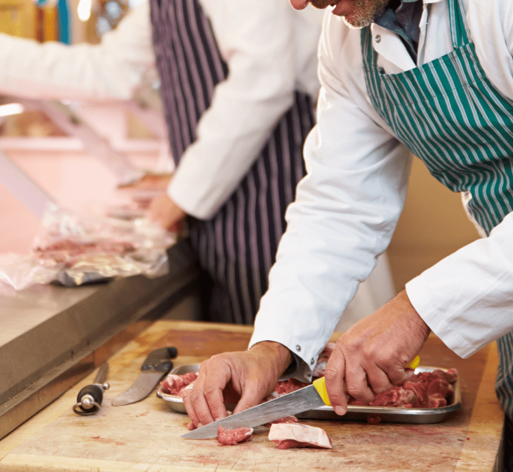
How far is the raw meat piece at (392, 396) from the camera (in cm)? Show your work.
Endpoints: (369, 403), (411, 404)
Physical size ≈ 6.0 cm
Apparent size = √((411 − 369)² + (404 − 403)²) = 42 px
Focal length ≈ 1340 px
Distance from the camera = focal length × physical size ÷ apparent size = 1340 × 6.0 ÷ 42 = 191.4 cm
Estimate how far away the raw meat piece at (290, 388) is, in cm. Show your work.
Endpoints: (272, 393), (303, 382)
Physical size ≈ 5.0 cm
Apparent size = √((303 − 272)² + (393 − 382)²) = 33 px
Distance from the camera = focal length × physical size ÷ apparent size = 1340 × 5.0 ÷ 33 = 203.0 cm
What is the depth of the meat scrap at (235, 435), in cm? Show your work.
Endpoints: (217, 435), (252, 436)
Physical size ≈ 4.7 cm
Apparent size = √((252 − 217)² + (436 − 435)²) = 35 px
Distance from the camera = focal length × physical size ÷ apparent size = 1340 × 4.7 ÷ 35 = 179.9 cm
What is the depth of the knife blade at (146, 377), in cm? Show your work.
Endpoints: (172, 346), (125, 405)
Physical size ≈ 11.3 cm
Apparent size = √((172 − 125)² + (405 − 346)²) = 75 px
Distance from the camera = focal length × physical size ÷ apparent size = 1340 × 11.3 ÷ 75 = 201.9 cm
